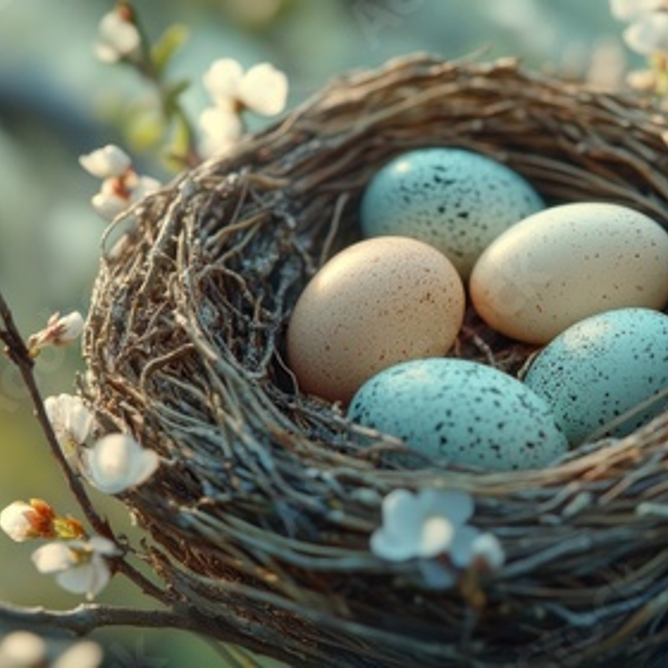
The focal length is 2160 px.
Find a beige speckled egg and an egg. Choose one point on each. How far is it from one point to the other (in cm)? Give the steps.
Beige speckled egg: pixel (571, 270), depth ≈ 34.4 cm
Egg: pixel (461, 413), depth ≈ 30.6 cm
Gap in the image plane ≈ 2.8 cm
Depth gap = 34.4 - 30.6 = 3.8 cm
Straight-line distance = √(gap in the image plane² + depth gap²) = √(2.8² + 3.8²) = 4.7 cm
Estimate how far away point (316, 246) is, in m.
0.372
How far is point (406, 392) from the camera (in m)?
0.311
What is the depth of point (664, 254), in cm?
34.7
